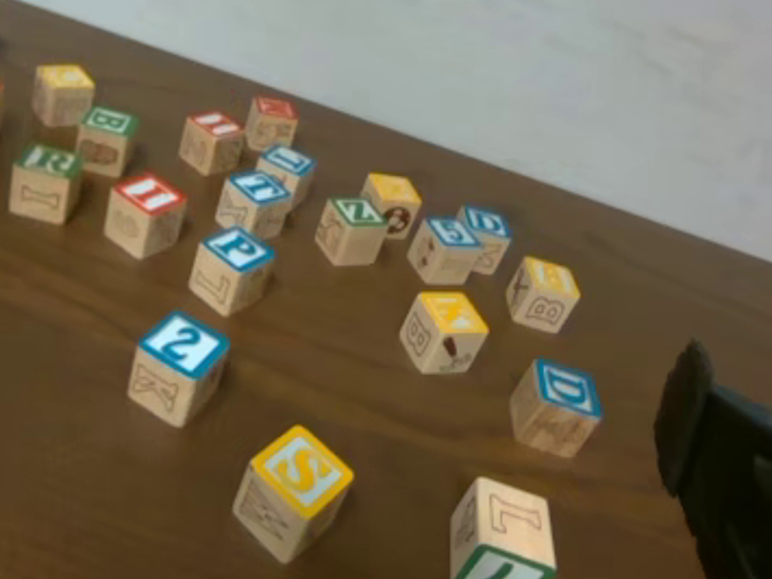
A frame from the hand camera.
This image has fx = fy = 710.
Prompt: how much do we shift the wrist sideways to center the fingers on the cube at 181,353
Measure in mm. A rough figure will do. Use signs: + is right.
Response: -46

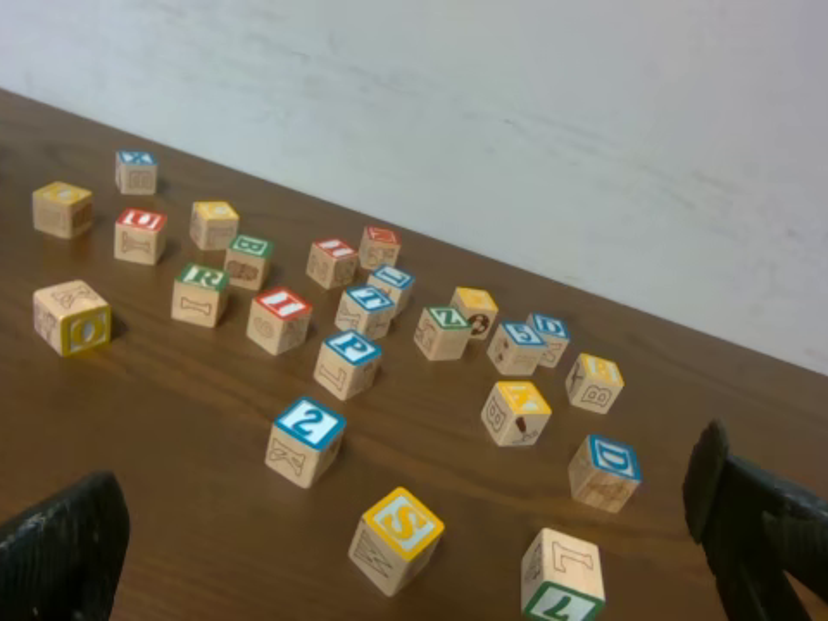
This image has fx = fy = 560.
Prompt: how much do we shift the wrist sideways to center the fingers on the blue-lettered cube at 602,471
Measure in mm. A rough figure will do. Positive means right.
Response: 120

